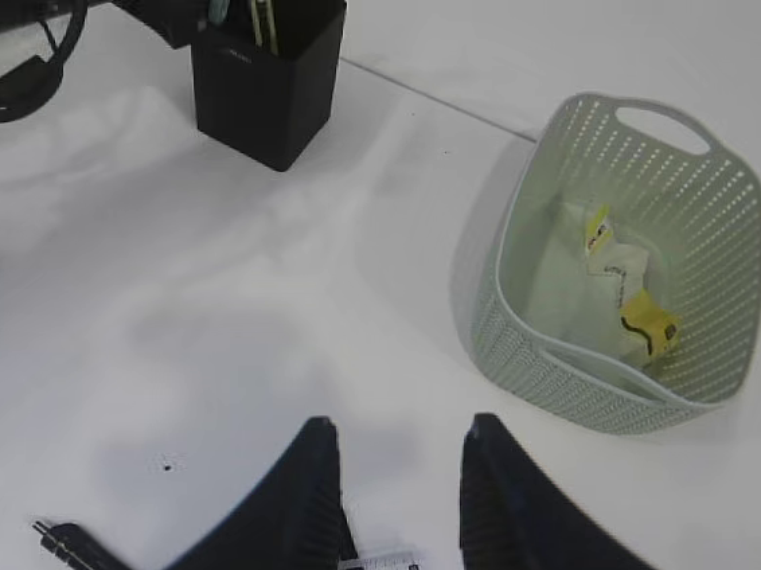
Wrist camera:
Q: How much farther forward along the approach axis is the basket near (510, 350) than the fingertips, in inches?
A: 8.8
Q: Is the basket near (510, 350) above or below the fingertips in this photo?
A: above
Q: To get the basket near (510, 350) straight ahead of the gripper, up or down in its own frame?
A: down
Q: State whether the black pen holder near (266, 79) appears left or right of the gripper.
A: left
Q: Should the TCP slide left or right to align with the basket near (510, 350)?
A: right
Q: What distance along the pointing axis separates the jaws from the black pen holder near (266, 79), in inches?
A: 13.1
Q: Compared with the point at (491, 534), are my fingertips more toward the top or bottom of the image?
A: top
